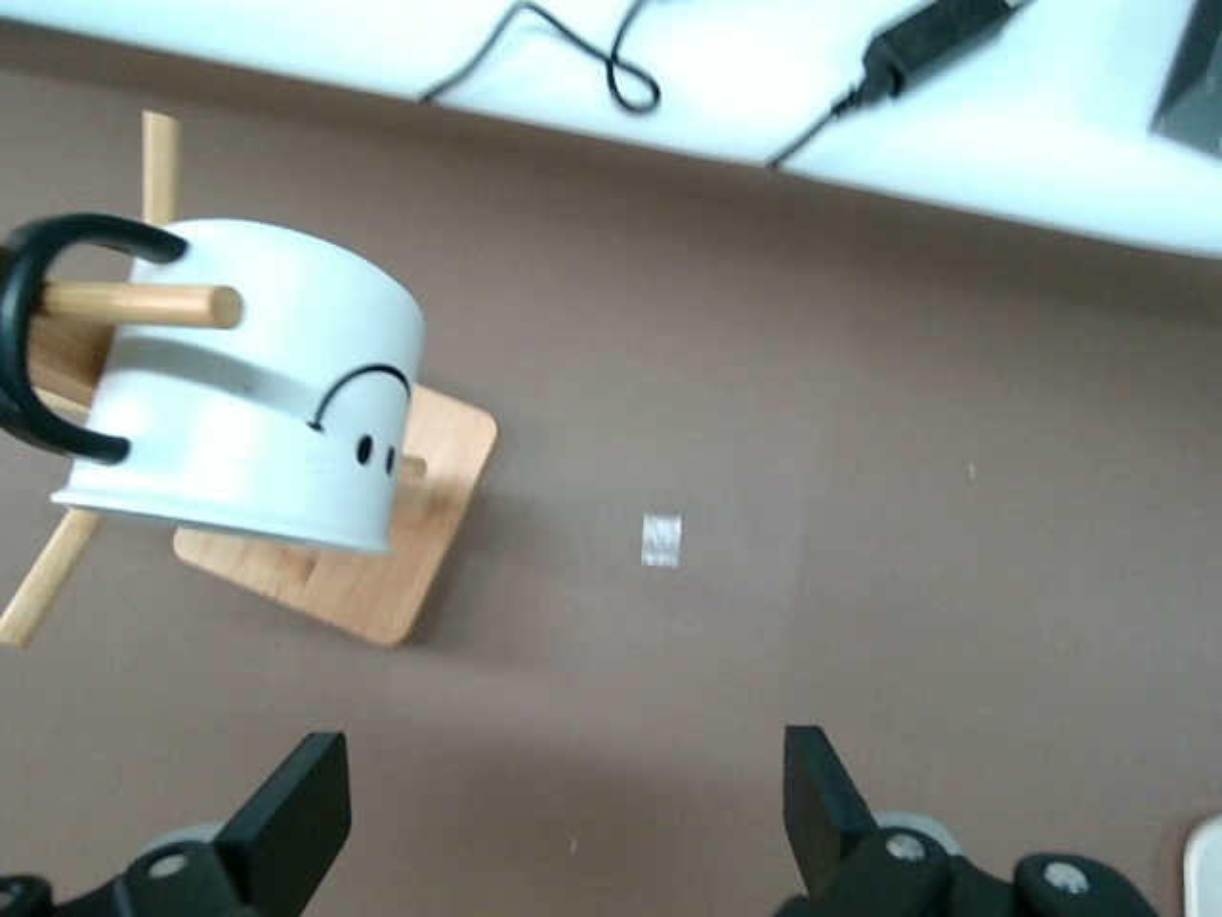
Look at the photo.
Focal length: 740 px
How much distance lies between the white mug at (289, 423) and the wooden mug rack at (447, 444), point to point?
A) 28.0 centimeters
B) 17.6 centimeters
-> A
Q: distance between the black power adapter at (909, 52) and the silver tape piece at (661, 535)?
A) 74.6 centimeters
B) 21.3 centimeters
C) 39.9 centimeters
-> C
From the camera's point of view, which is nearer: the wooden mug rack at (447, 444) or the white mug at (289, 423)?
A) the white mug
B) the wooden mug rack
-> A
